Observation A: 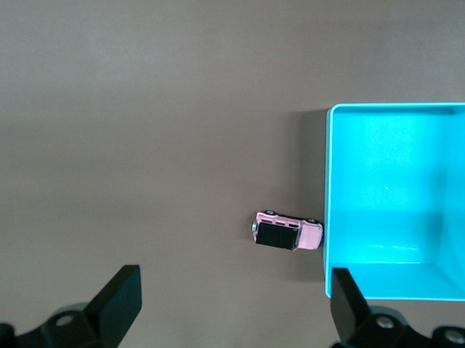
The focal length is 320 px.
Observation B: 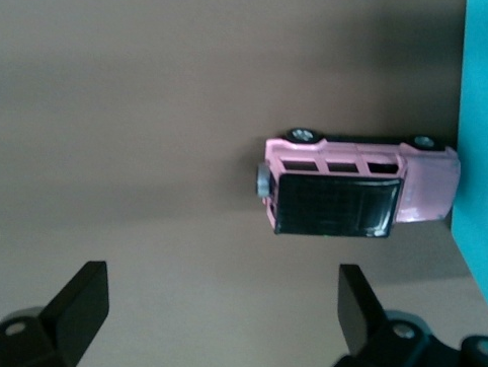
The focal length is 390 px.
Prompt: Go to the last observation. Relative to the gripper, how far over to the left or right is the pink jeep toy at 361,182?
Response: right: 2.5 inches

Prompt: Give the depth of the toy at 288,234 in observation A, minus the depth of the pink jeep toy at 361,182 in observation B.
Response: 13.8 inches

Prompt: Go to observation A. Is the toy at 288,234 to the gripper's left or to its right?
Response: right

